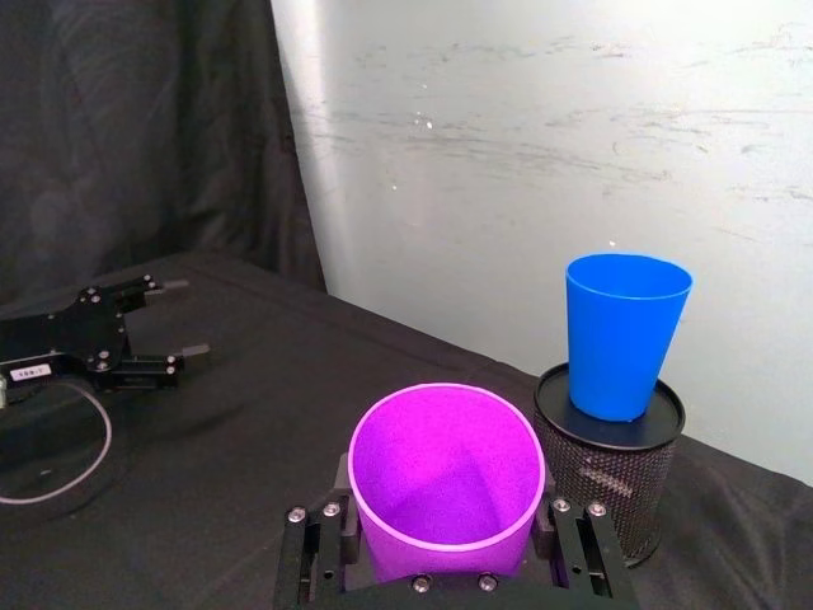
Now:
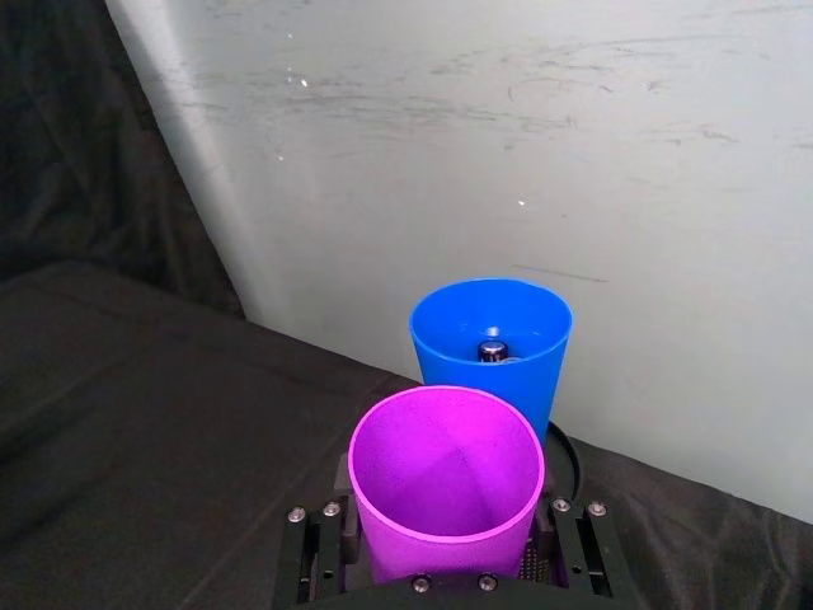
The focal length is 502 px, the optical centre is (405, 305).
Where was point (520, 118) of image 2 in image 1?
[620, 169]
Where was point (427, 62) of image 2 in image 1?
[543, 116]
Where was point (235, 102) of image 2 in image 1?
[364, 136]
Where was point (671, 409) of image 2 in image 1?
[738, 454]
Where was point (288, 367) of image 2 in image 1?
[406, 346]
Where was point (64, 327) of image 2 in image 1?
[212, 297]
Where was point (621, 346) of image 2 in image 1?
[694, 385]
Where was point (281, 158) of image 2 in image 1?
[395, 187]
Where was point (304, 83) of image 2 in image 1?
[429, 125]
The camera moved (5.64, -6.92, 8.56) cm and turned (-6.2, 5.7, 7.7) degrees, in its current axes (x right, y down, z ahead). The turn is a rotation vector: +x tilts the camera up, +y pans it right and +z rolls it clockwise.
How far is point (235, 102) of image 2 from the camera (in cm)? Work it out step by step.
Same point in image 1: (364, 136)
Lens distortion: small
Without the rotation = (364, 136) rotated by (6.2, -5.7, -7.7) degrees = (283, 81)
Parallax in x = 283 - 235 = 48 px
Pixels from centre = 283 - 405 = -122 px
Depth = (focal length * move right - pixels from centre * move ahead) / parallax = (502 * 5.64 - (-122) * 8.56) / 48 = (2831.28 - (-1044.32)) / 48 = 3875.6 / 48 = 80.7 cm
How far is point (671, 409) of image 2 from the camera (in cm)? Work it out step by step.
Same point in image 1: (738, 454)
Lens distortion: small
Without the rotation = (738, 454) rotated by (6.2, -5.7, -7.7) degrees = (676, 351)
Parallax in y = 351 - 409 = -58 px
Pixels from centre = 351 - 305 = 46 px
Depth = (focal length * move down - pixels from centre * move ahead) / parallax = (502 * (-6.92) - 46 * 8.56) / (-58) = (-3473.84 - 393.76) / (-58) = -3867.6 / (-58) = 66.7 cm
